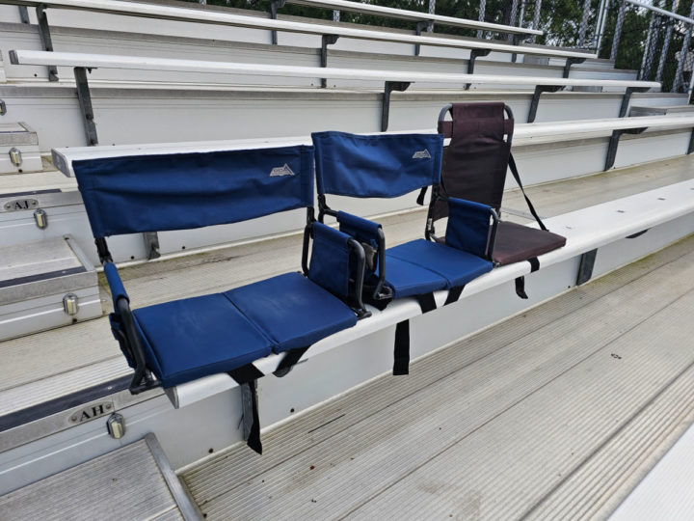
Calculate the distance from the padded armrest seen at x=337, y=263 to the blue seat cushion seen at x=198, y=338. 0.4 metres.
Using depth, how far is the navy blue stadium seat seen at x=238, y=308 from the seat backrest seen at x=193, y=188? 0.3 metres.
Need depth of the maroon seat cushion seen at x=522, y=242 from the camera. 1.8 metres.
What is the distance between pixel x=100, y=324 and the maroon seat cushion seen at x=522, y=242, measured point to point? 1.2 metres.
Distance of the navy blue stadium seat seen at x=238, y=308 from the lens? 1.3 metres.
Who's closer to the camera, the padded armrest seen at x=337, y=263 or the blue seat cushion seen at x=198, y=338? The blue seat cushion.
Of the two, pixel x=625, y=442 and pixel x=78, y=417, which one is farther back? Pixel x=625, y=442.
